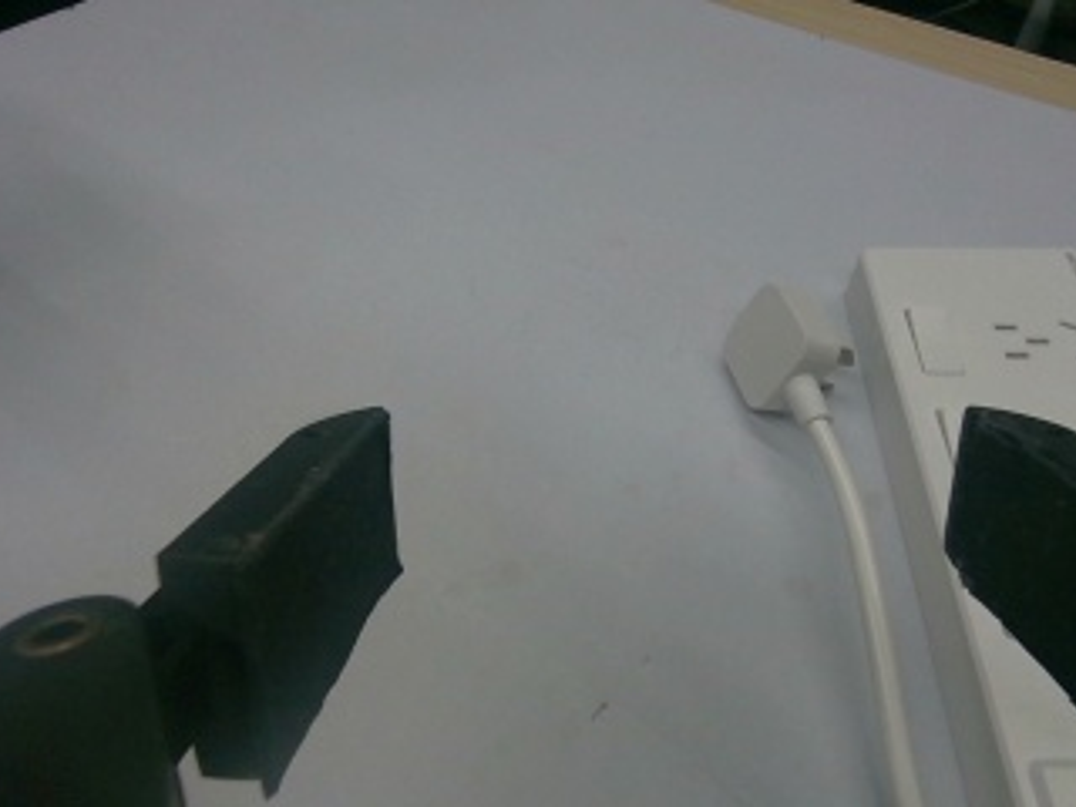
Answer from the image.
Input: For a two-finger grasp, how wide is the plug at (785, 344)?
Output: approximately 3.8cm
Input: Quick check: how far is the plug at (785, 344) from the white power strip at (990, 327)?
Output: approximately 7.6cm
Input: How far is the white power strip at (990, 327) from where the picture was taken?
Output: approximately 25.4cm
